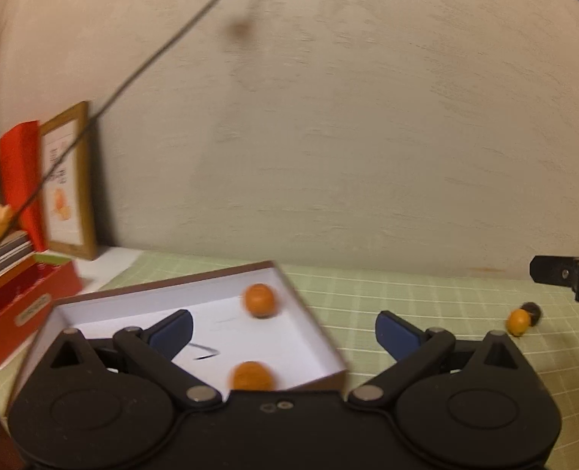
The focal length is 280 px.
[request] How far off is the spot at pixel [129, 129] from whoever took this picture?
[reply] That's 0.466 meters.
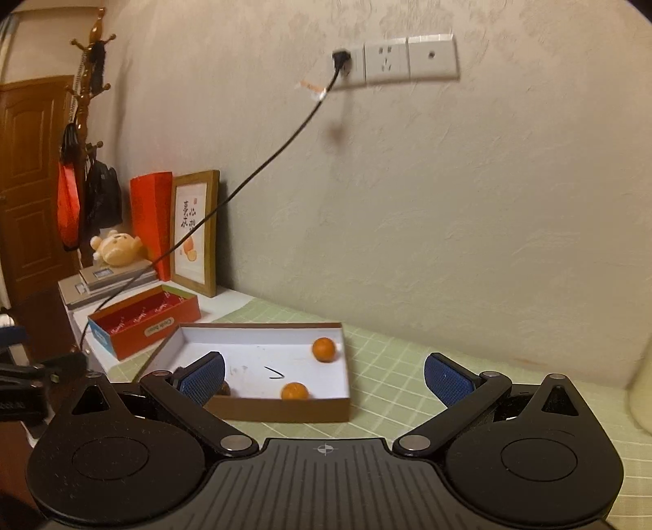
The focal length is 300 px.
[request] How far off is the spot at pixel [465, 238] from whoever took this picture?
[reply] That's 0.475 meters.
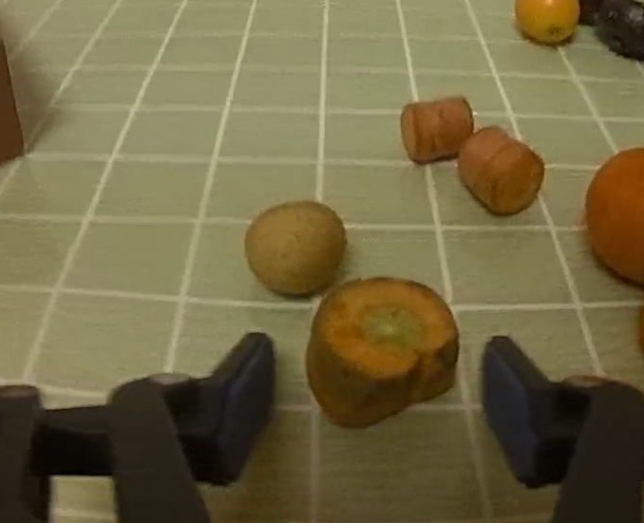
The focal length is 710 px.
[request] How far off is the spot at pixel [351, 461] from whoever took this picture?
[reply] That's 0.157 meters.
